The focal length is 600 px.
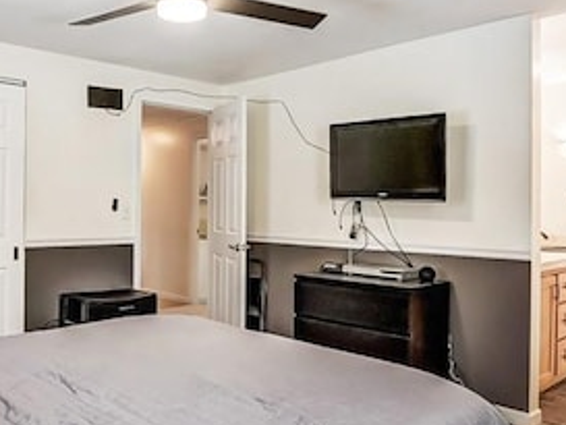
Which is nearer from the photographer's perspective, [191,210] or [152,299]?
[152,299]

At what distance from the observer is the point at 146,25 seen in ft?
11.9

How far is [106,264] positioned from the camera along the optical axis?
178 inches

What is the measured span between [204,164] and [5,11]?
15.1 feet

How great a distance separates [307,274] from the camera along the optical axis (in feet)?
14.0

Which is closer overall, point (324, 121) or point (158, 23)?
point (158, 23)

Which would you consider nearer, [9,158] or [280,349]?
[280,349]

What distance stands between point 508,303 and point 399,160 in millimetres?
1104

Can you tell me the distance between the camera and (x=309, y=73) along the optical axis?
4.81 meters

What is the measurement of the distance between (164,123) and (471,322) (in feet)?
15.8

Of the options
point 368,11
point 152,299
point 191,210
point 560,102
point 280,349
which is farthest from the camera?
point 191,210

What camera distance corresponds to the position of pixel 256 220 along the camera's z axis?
17.2 ft

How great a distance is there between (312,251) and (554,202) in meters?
2.50

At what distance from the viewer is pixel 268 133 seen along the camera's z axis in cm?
516

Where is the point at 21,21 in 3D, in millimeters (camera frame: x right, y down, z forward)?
(-1588, -1156, 3467)

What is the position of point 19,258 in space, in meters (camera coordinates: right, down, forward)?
(-1.85, 0.32, 4.01)

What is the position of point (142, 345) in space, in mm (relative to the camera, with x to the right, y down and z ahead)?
(-585, 541, 2399)

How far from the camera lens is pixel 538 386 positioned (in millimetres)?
3909

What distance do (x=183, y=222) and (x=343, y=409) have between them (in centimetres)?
638

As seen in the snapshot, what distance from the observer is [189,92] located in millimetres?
5092

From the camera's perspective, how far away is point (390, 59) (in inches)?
170

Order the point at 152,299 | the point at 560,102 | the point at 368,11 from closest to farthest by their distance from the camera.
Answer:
the point at 368,11 < the point at 152,299 < the point at 560,102

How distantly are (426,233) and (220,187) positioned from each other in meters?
1.73
